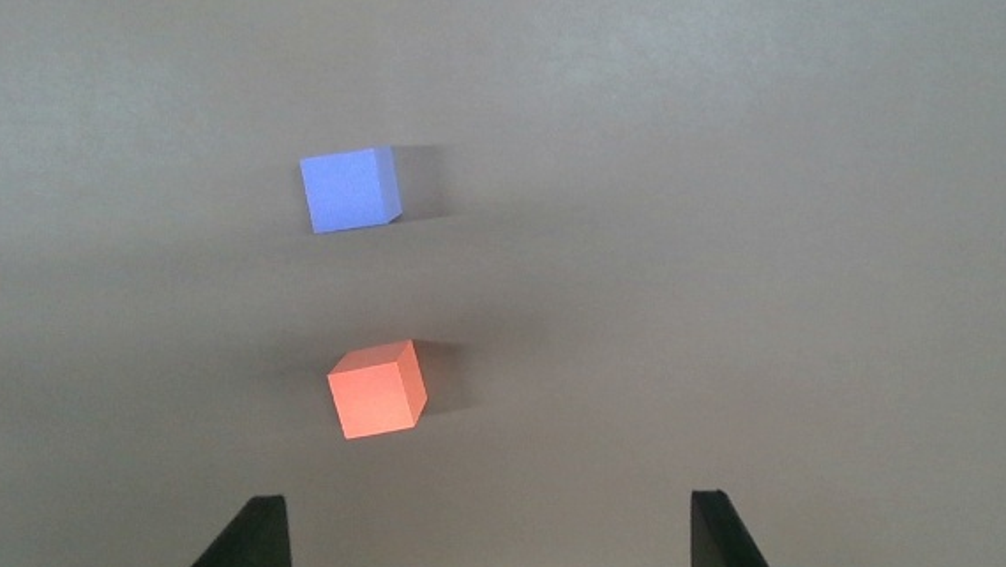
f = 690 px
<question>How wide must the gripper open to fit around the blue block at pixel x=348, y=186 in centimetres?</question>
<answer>The estimated width of the blue block at pixel x=348, y=186 is 7.1 centimeters.</answer>
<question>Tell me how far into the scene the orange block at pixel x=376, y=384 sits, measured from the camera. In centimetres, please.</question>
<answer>Measured from the camera, the orange block at pixel x=376, y=384 is 57.4 centimeters away.</answer>
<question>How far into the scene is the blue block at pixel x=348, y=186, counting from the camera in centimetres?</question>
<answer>The blue block at pixel x=348, y=186 lies at roughly 53.6 centimeters from the camera.</answer>
